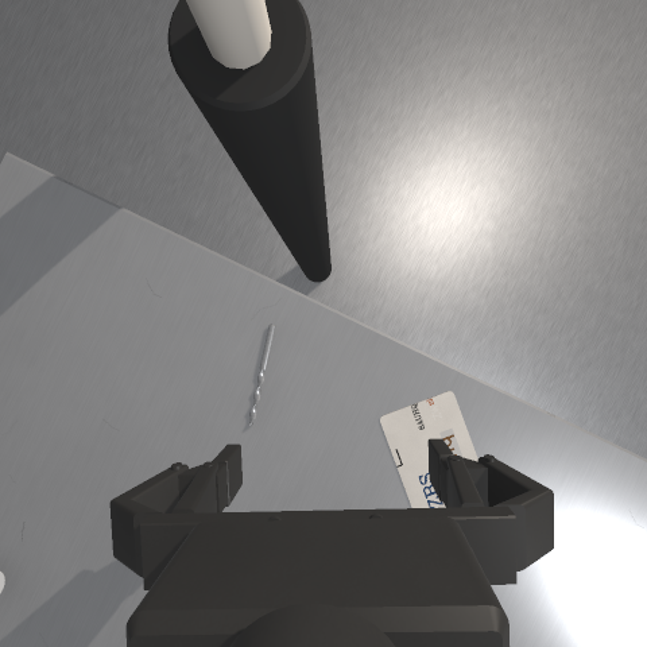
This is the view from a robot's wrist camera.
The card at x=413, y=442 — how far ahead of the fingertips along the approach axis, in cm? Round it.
5 cm.
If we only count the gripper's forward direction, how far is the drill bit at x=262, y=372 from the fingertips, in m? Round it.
0.04 m.
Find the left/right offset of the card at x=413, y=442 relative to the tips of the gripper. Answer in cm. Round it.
Right by 5 cm.
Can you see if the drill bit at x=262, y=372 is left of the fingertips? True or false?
True.
